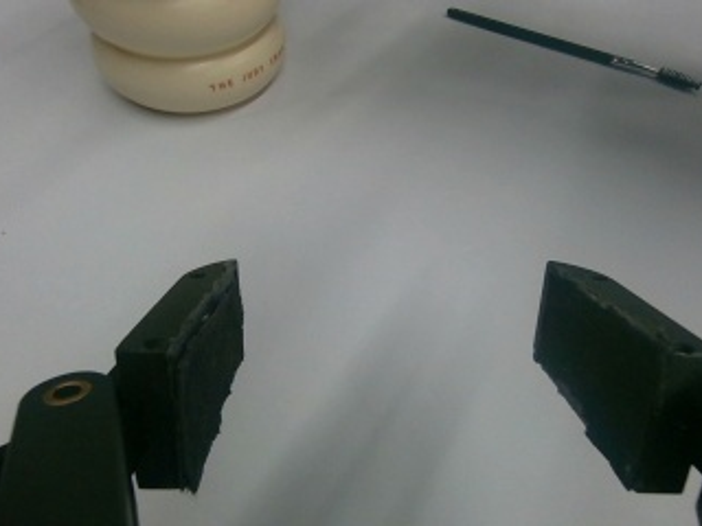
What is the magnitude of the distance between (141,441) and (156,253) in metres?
0.147

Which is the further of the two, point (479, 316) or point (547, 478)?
point (479, 316)

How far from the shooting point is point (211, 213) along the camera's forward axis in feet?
0.718

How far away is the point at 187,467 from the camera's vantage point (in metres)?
0.072

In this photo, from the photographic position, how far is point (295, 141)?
0.250 metres

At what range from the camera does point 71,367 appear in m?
0.174

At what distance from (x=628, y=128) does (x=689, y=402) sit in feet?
0.854

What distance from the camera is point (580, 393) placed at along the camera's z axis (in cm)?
8.7

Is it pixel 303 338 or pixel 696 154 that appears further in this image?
pixel 696 154

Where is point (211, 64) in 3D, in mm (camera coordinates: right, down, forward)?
(-68, -97, 231)

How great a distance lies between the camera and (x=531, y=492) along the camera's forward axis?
0.164 m

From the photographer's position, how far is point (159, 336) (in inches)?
2.84

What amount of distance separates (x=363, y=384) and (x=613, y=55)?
29.0cm

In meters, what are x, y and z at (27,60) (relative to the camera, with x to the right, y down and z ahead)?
(-0.185, -0.116, 0.270)

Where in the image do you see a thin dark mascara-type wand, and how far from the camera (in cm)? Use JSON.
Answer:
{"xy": [575, 51], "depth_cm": 32.0}

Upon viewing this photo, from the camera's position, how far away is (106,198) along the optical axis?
0.219m

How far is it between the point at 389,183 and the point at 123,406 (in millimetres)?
188

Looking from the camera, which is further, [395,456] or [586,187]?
[586,187]

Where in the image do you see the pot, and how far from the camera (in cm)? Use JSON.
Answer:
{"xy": [185, 55], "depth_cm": 22.4}
